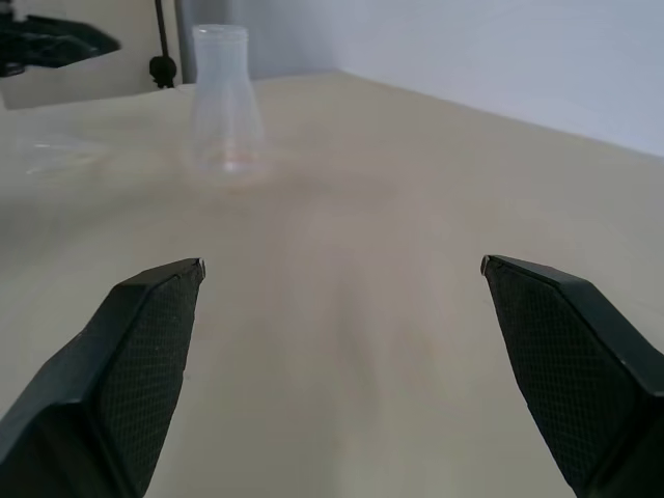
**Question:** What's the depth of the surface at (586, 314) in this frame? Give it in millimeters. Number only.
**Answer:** 67

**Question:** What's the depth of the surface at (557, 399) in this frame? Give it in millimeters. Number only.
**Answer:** 71

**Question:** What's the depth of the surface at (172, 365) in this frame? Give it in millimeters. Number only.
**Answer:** 78

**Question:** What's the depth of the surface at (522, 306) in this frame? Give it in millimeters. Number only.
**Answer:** 83

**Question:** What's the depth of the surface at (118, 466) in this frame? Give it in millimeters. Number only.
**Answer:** 61

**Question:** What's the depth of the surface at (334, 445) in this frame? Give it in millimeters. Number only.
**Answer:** 186

